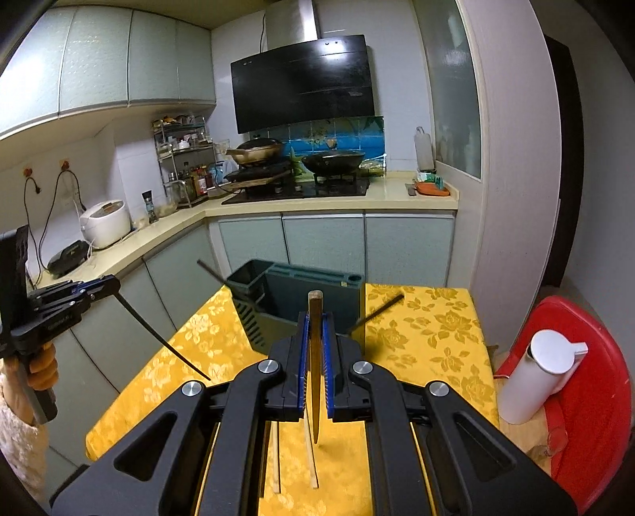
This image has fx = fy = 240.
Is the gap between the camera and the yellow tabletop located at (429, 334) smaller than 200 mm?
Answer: No.
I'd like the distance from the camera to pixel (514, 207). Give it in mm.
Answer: 544 mm.
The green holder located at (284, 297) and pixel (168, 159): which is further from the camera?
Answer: Pixel (168, 159).
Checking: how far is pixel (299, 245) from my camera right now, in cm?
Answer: 111.7 cm.
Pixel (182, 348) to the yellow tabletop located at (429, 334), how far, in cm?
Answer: 51.3 cm.
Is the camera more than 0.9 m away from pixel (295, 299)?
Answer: No.
